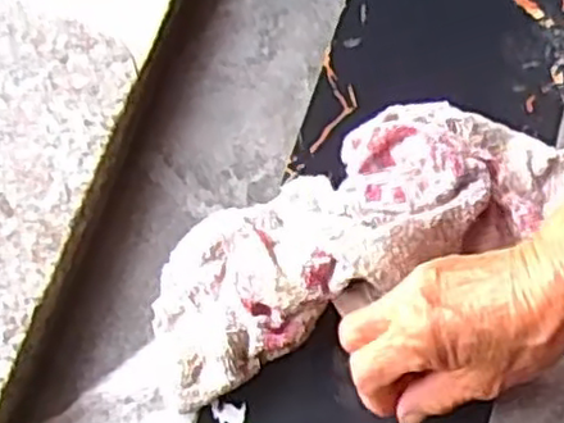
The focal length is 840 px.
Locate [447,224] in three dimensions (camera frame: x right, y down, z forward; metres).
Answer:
(0.088, 0.007, 0.449)

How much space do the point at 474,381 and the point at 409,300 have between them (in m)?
0.05

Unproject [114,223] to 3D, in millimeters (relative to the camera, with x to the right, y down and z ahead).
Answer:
(-99, 7, 499)

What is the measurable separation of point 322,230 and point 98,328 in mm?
143

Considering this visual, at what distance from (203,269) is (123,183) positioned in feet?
0.28

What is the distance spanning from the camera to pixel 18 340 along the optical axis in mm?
438

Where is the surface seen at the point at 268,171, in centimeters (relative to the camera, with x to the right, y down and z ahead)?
(-0.8, -2.4, 50.5)

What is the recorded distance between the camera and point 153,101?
52.6cm

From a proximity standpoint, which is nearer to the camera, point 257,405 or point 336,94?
point 257,405

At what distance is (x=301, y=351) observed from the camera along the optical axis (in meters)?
0.46

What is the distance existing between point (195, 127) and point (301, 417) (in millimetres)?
185

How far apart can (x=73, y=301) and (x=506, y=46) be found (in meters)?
0.31

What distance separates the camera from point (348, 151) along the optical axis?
1.622 feet

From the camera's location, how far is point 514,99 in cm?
52.0

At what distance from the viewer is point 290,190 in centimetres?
48.7

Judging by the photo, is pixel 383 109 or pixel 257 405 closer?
pixel 257 405

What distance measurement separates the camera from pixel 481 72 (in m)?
0.52

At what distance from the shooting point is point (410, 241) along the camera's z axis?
43.7cm

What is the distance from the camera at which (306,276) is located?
1.422 feet

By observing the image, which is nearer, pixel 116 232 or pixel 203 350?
pixel 203 350

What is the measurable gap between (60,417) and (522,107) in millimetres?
325
